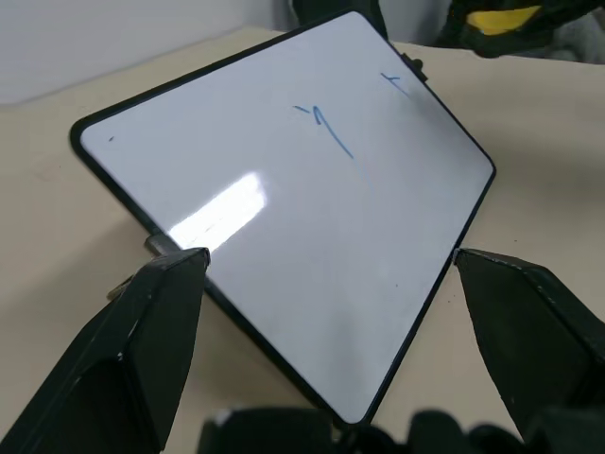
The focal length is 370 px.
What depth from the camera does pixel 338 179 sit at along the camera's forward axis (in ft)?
0.760

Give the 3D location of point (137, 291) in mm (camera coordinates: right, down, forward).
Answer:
(-31, 11, 69)

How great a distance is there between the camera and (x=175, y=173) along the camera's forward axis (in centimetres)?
17.6

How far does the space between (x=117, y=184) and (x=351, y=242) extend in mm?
125

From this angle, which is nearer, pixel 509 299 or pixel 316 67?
pixel 509 299

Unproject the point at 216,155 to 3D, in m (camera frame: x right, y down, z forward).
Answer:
(-0.045, -0.039, 0.192)

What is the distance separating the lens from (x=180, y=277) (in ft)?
0.263

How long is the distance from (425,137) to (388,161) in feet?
0.190

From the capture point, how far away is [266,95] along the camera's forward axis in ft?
0.737

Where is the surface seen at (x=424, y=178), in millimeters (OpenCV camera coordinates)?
(91, -39, 278)

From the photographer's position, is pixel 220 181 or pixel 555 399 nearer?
pixel 555 399

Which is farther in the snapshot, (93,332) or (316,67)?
(316,67)

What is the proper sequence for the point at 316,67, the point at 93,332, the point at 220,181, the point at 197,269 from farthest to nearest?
1. the point at 316,67
2. the point at 220,181
3. the point at 197,269
4. the point at 93,332

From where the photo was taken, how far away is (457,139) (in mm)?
324

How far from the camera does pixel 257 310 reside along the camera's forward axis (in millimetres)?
172

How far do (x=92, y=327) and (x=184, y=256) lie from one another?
0.095ft

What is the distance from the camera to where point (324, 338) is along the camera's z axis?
185 millimetres

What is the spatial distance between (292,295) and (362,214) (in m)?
0.075

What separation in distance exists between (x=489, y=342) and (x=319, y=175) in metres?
0.155

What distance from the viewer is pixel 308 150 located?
0.745 feet

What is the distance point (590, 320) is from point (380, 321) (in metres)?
0.148

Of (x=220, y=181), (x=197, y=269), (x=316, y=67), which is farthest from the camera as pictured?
(x=316, y=67)

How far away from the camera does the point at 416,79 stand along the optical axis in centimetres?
32.7
